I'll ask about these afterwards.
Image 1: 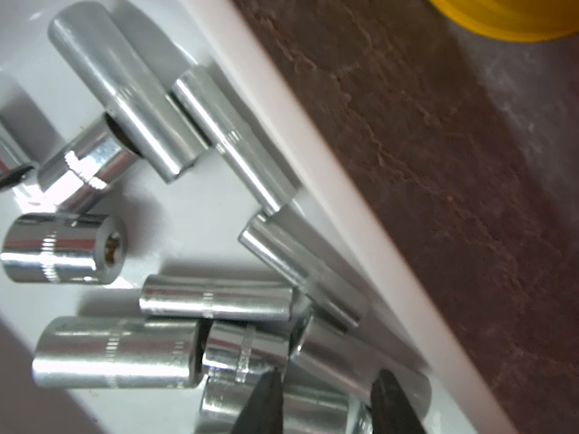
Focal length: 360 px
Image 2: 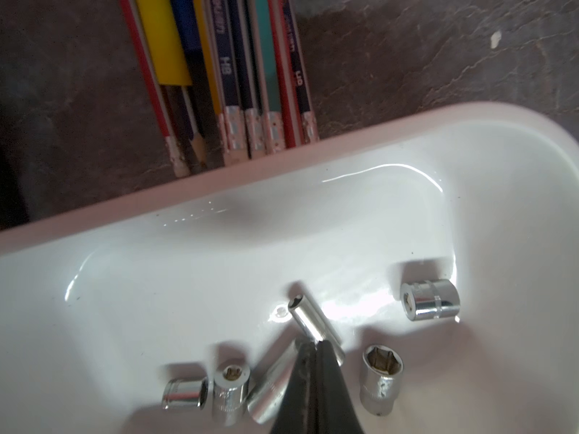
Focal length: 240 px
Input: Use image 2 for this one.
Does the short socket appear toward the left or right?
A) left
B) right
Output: B
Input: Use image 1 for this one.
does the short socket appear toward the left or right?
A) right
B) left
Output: B
